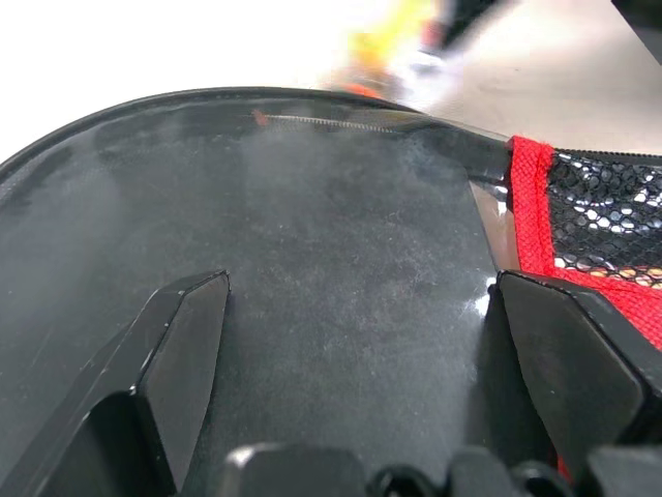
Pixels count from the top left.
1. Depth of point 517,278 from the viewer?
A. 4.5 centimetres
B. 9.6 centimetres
B. 9.6 centimetres
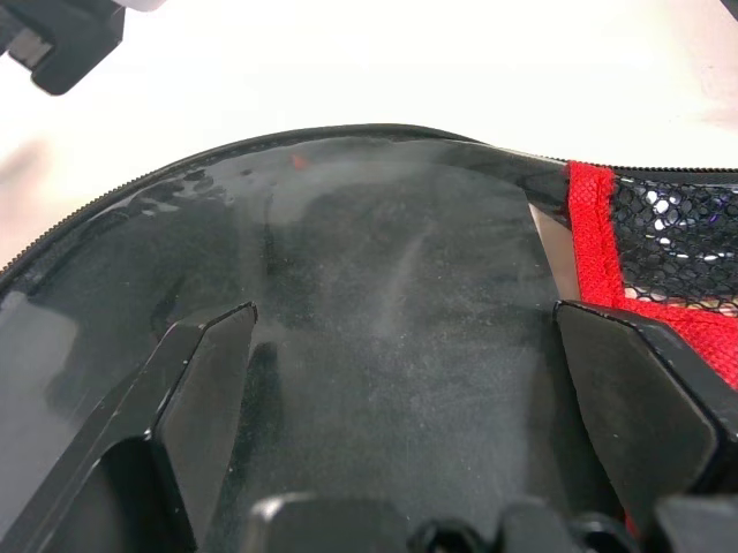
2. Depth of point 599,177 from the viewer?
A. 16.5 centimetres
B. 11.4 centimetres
B. 11.4 centimetres
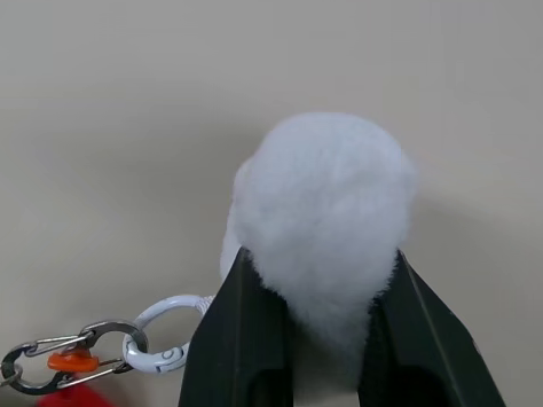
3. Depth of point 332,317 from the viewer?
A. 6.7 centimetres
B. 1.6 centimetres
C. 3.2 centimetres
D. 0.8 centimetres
A. 6.7 centimetres
